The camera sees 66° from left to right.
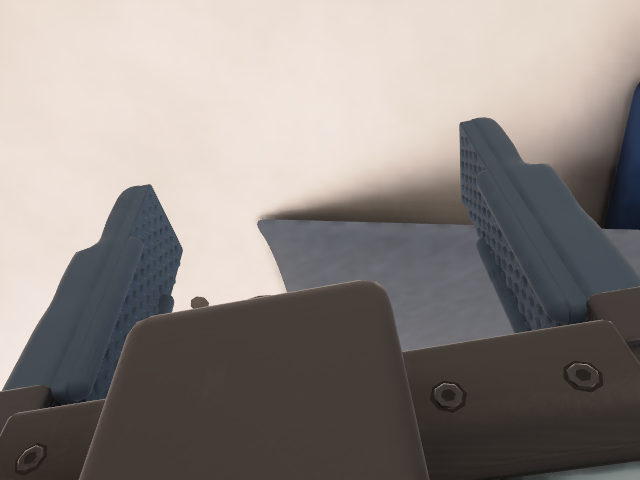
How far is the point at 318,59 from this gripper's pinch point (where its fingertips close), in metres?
0.140

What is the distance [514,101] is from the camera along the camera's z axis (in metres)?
0.291

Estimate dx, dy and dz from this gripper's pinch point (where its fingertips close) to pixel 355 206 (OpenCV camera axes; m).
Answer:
(0.027, -0.007, 0.177)

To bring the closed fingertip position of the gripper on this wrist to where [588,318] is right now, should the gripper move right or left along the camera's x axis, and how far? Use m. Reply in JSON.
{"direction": "right", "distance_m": 0.050}

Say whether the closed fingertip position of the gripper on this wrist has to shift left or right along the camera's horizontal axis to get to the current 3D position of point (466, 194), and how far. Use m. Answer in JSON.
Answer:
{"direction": "right", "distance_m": 0.047}

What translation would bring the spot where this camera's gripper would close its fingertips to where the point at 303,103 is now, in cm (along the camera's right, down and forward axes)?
(-0.6, -6.3, 12.8)

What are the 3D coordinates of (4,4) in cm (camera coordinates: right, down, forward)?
(-15.7, -11.7, 24.5)

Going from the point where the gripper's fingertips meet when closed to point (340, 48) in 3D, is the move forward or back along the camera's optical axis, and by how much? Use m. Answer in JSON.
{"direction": "forward", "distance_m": 0.110}

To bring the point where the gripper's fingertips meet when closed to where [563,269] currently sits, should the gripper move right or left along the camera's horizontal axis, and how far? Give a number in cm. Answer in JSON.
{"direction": "right", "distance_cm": 4.9}

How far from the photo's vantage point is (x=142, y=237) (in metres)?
0.140

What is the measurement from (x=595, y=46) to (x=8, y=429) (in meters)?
0.312

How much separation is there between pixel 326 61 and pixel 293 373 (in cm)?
24.9

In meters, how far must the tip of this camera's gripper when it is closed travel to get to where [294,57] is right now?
0.140

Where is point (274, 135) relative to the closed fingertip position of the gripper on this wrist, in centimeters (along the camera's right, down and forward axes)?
(-2.4, -4.7, 14.0)

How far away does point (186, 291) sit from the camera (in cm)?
37.7

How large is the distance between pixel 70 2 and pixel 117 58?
3.2 centimetres

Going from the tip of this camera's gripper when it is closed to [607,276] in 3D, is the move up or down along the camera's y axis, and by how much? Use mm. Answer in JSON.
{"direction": "down", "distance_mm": 22}

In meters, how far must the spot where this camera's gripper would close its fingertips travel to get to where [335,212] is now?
0.180

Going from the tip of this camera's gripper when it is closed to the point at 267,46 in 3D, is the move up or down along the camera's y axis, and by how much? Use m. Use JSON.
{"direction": "up", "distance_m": 0.088}

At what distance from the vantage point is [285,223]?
1.088 feet
